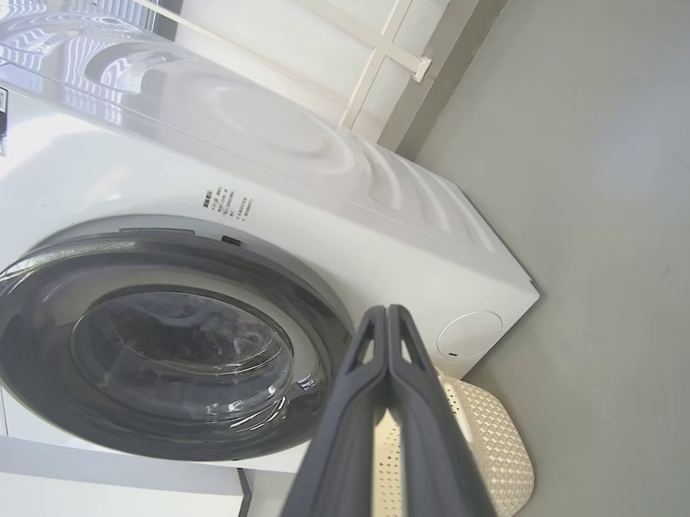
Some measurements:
Q: Is the spot at (472, 432) nearer to the camera than the spot at (382, 106), or the other way round? Return JSON.
A: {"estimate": "spot at (472, 432)"}
Q: Is the spot at (67, 26) nearer to the camera than the spot at (555, 71), or the other way round? Return JSON.
A: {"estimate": "spot at (67, 26)"}
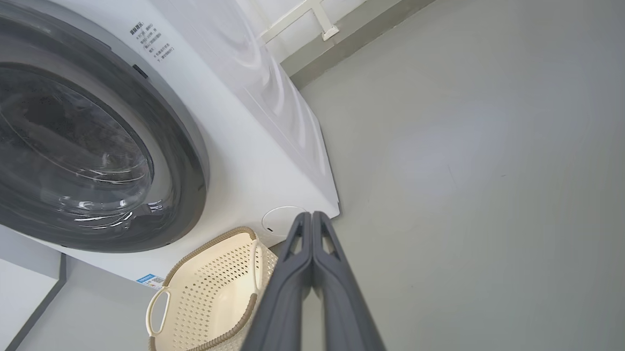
Q: Is the spot at (457, 69) nearer to the camera than the spot at (510, 314), or the other way round? Return JSON.
A: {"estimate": "spot at (510, 314)"}
Q: Is the spot at (113, 33) nearer to the camera than the spot at (232, 19), or the other way round? Return JSON.
A: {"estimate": "spot at (113, 33)"}
